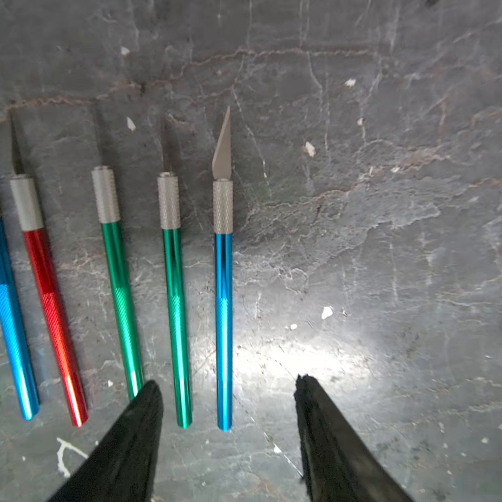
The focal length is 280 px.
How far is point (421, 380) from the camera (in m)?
0.138
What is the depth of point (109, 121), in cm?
11.2
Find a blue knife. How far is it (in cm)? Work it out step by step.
Pixel: (224, 303)
Endpoints: (221, 125), (228, 431)
Apparent size = √((228 − 221)² + (431 − 125)²) = 306 px
True size ≈ 13.6 cm
Depth = focal length × true size / apparent size = 280 × 13.6 / 306 = 12.4 cm
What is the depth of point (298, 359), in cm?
13.6
